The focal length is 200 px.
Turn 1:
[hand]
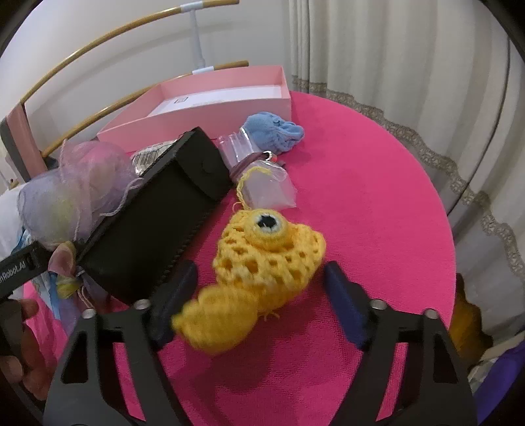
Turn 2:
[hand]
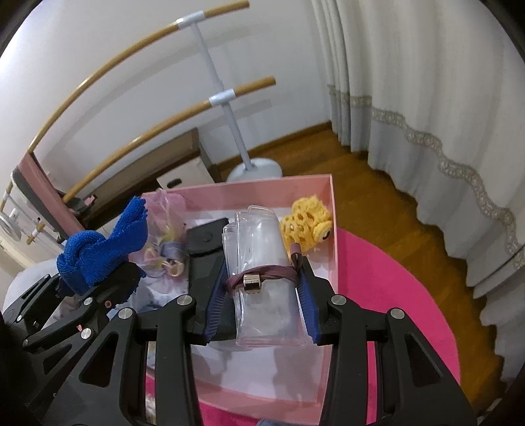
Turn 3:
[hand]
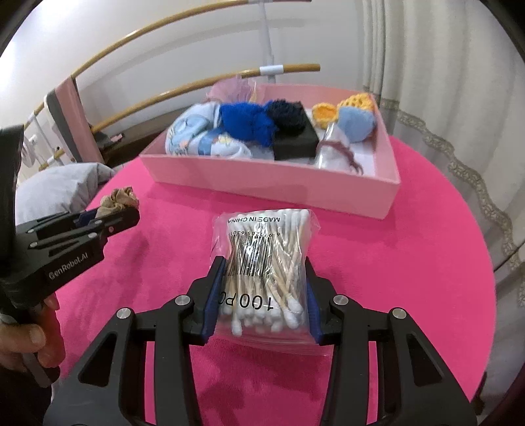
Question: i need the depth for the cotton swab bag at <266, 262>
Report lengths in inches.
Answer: 4.0

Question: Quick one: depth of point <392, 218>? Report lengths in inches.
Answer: 6.4

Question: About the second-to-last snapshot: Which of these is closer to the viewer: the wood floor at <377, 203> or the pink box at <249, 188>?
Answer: pink box

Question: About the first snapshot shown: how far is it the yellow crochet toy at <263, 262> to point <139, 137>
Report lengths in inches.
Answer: 9.5

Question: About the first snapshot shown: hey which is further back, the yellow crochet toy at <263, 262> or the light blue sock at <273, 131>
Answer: light blue sock

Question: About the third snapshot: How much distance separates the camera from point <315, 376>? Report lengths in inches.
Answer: 3.8

